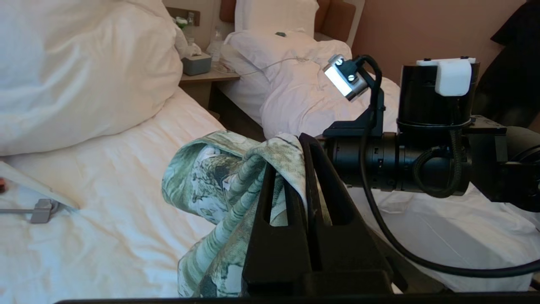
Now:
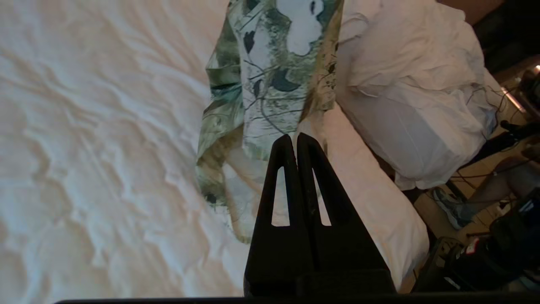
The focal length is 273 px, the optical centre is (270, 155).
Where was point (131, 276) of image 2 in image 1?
out of view
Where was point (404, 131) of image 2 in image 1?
[446, 244]
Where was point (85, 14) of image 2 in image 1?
[101, 233]
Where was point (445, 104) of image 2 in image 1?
[480, 207]
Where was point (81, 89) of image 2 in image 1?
out of view
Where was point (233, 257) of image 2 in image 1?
out of view
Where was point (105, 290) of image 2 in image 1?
out of view
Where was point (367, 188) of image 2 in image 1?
out of view
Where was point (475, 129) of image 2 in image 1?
[530, 230]
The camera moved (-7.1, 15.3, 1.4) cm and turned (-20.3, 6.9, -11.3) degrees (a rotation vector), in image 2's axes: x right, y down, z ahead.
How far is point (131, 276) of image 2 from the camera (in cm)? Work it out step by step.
Same point in image 1: out of view, so can't triangulate
Depth by eye ~ 31.5 cm
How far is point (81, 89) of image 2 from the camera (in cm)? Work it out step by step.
Same point in image 1: out of view, so can't triangulate
Depth by eye ~ 42.2 cm
